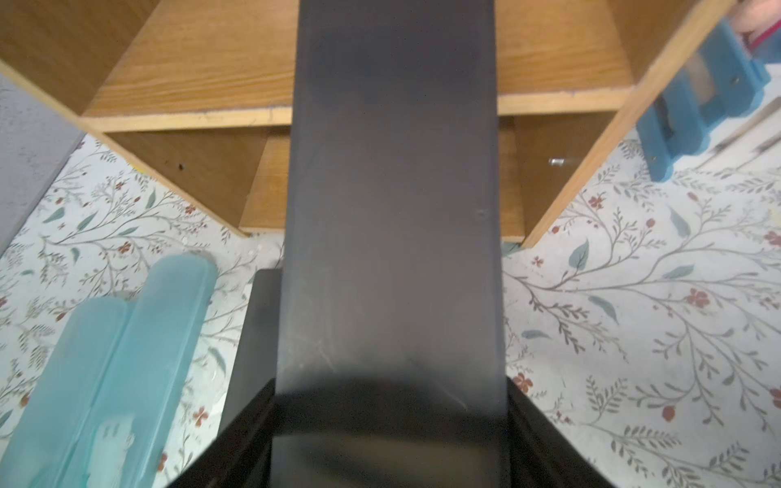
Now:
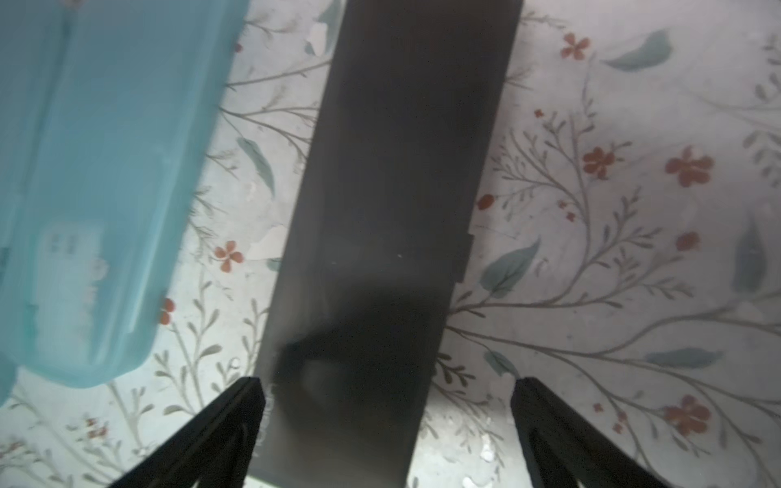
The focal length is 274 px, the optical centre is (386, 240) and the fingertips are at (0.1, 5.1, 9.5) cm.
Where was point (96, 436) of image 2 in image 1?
out of view
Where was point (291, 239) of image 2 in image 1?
[228, 398]
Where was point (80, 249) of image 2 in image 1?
[120, 431]
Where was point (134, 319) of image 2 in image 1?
[144, 468]
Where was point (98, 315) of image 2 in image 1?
[125, 470]
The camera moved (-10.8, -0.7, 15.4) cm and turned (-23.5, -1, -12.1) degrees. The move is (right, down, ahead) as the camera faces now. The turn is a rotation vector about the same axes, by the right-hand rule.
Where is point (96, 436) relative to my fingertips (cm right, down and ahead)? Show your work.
In image 1: out of view, so can't triangulate
Depth ≈ 14.6 cm
Right of the camera ≈ -15.5 cm
Down from the camera ≈ 9.8 cm
Offset = (right, down, depth) - fingertips = (-15.5, 9.8, 14.6) - (0.1, 5.1, 9.5) = (-15.6, 4.7, 5.1) cm
Is that point where the fingertips would close? no
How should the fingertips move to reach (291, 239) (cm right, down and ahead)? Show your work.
In image 1: (228, 398)
Lens distortion: small
With the camera's turn undone = (228, 398) rotated by (23.5, 1, 12.1) degrees = (236, 241)
Disparity in x = 236 - 291 = -55 px
Pixels from centre = 236 - 386 = -150 px
Depth = (focal length · move right - pixels from centre · move ahead) / disparity = (274 · (-10.8) - (-150) · 15.4) / (-55) = (-2959.2 - (-2310)) / (-55) = -649.2 / (-55) = 11.8 cm
Right of the camera = (x - centre x) · depth / focal length = (291 - 386) · 11.8 / 274 = -4.1 cm
Down from the camera = (y - centre y) · depth / focal length = (239 - 240) · 11.8 / 274 = 0.0 cm
Offset = (right, down, depth) - fingertips = (-4.1, 0.0, 11.8) - (0.1, 5.1, 9.5) = (-4.2, -5.1, 2.3) cm
Is that point where the fingertips would close? no
